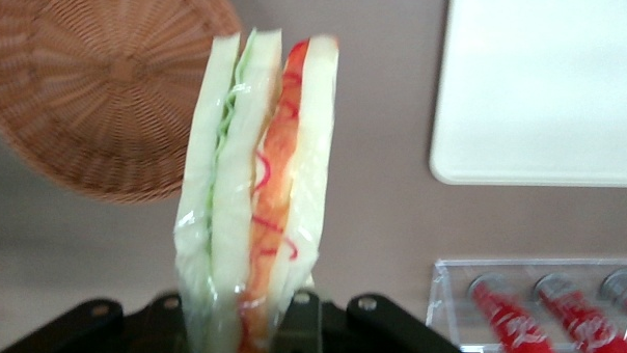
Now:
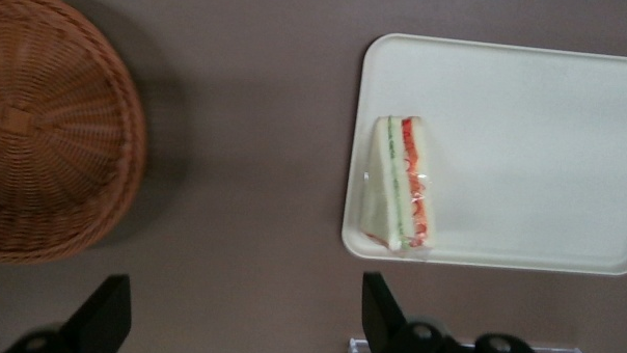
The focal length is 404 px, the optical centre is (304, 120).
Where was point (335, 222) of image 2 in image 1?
[423, 151]
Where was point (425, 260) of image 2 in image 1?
[510, 181]
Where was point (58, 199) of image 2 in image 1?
[164, 143]
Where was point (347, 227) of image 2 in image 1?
[436, 155]
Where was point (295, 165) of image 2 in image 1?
[385, 97]
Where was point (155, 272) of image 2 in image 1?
hidden
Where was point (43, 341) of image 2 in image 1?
on the gripper
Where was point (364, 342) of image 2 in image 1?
[450, 262]
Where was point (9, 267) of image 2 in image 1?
[120, 210]
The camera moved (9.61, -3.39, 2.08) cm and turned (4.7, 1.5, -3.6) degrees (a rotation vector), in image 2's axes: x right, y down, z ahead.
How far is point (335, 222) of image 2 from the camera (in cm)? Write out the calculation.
Same point in image 1: (423, 151)
Lens distortion: small
Corrected for the turn = (423, 151) rotated by (-4.7, -1.5, 3.6) degrees = (410, 191)
Parallax in x = 410 − 335 = 75 px
Pixels from centre = 410 − 304 = 106 px
Depth = (focal length × move right − pixels from centre × move ahead) ÷ parallax = (404 × 9.61 − 106 × 2.08) ÷ 75 = (3882.44 − 220.48) ÷ 75 = 3661.96 ÷ 75 = 48.8 cm
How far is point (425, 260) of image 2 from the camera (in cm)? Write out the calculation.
Same point in image 1: (510, 181)
Lens distortion: small
Corrected for the turn = (510, 181) rotated by (-4.7, -1.5, 3.6) degrees = (495, 227)
Parallax in x = 495 − 425 = 70 px
Pixels from centre = 495 − 304 = 191 px
Depth = (focal length × move right − pixels from centre × move ahead) ÷ parallax = (404 × 9.61 − 191 × 2.08) ÷ 70 = (3882.44 − 397.28) ÷ 70 = 3485.16 ÷ 70 = 49.8 cm
